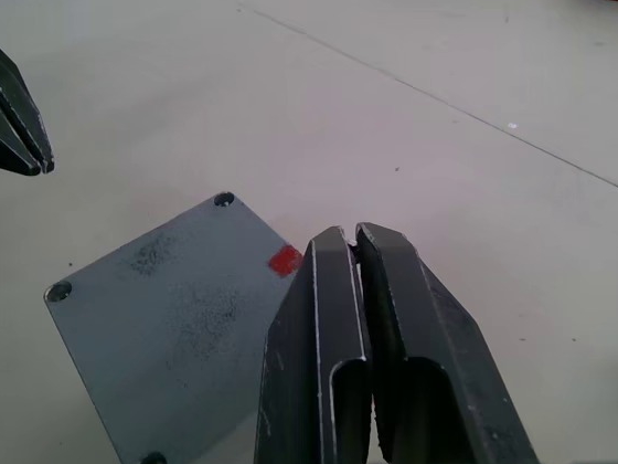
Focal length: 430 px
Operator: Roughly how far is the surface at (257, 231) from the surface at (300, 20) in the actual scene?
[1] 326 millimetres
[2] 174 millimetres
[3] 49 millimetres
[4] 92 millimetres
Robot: [1] 326 millimetres
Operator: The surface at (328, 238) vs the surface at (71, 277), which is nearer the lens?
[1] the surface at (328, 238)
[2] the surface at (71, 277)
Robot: [1] the surface at (328, 238)
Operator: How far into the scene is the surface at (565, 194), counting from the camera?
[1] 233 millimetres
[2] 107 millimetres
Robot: [1] 233 millimetres
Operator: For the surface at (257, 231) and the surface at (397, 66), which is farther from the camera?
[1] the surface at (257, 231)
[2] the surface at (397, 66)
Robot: [2] the surface at (397, 66)
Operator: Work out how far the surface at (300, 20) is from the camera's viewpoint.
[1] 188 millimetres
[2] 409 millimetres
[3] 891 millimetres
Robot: [2] 409 millimetres
